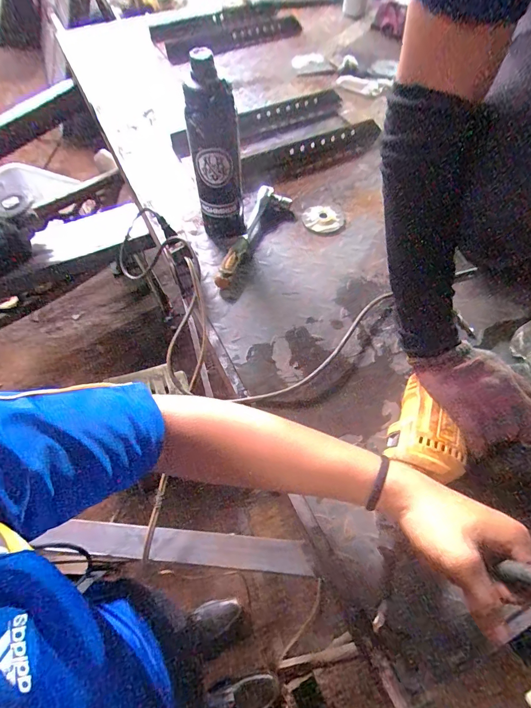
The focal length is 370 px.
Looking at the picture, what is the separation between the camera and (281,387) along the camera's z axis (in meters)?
0.51

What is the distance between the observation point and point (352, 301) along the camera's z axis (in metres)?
0.60

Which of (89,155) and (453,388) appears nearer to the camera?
(453,388)

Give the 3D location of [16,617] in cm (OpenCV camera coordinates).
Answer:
(-15.2, 16.1, 22.4)

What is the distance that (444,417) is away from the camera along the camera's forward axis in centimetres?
42.9

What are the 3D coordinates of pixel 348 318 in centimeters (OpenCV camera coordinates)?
(13.2, -5.7, 58.0)

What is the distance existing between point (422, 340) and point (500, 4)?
12.40 inches

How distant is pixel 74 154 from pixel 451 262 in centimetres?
225.2

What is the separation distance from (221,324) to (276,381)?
0.13m

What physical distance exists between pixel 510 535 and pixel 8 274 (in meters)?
0.94

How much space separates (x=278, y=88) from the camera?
110.0 centimetres

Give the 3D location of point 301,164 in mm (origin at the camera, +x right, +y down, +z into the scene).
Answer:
(82, -431, 836)

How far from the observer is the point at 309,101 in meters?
0.94

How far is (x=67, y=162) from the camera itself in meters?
2.07

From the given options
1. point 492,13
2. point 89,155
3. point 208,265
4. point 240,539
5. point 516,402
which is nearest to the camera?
point 492,13

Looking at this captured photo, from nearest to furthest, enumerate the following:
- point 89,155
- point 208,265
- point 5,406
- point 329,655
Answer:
point 5,406 < point 208,265 < point 329,655 < point 89,155

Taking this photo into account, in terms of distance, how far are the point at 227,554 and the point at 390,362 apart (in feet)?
1.14

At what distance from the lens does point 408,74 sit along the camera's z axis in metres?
0.32

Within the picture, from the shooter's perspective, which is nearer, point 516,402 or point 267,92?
point 516,402

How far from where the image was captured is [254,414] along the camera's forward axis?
365 mm

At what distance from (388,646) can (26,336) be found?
197.1 cm

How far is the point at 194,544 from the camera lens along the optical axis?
488 millimetres
